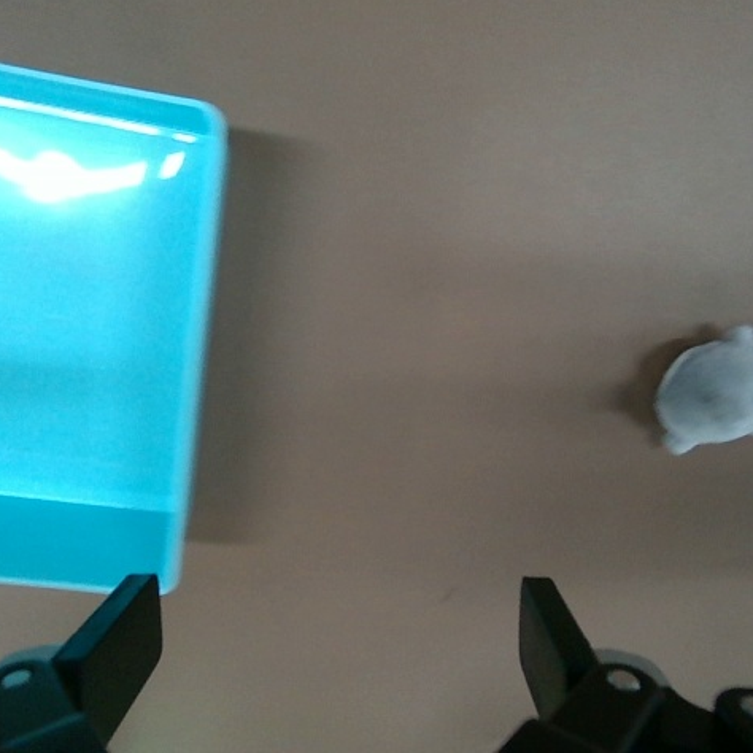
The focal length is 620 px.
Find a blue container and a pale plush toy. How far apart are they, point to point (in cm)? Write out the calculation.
Blue container: pixel (43, 205), depth: about 43.8 cm
Pale plush toy: pixel (720, 394), depth: about 47.7 cm
Gap in the image plane: about 52.5 cm
Depth gap = 47.7 - 43.8 = 3.9 cm
Distance = sqrt(gap in the image plane^2 + depth gap^2) = sqrt(52.5^2 + 3.9^2) = 52.6 cm
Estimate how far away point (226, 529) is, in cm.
52.6
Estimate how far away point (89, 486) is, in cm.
50.0
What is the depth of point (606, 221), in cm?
49.0
